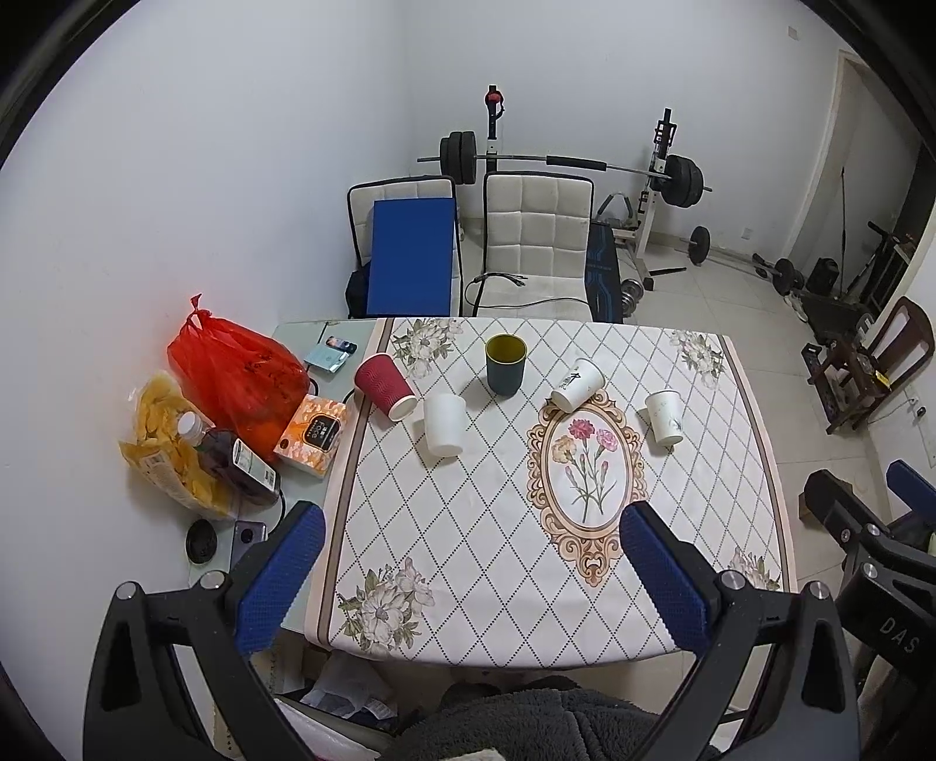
### Between the dark green cup at (505, 362) and the white speckled cup at (666, 415), which would min() with key set to pixel x return, the white speckled cup at (666, 415) or the dark green cup at (505, 362)?
the dark green cup

### Does hugging the left side of the frame give more or less clearance from the red plastic bag at (237, 374) than hugging the right side?
less

### After rotating the frame by 180°, which direction from the bottle at (233, 460), left or right, would you look to find the white printed cup at (576, 384)?
left

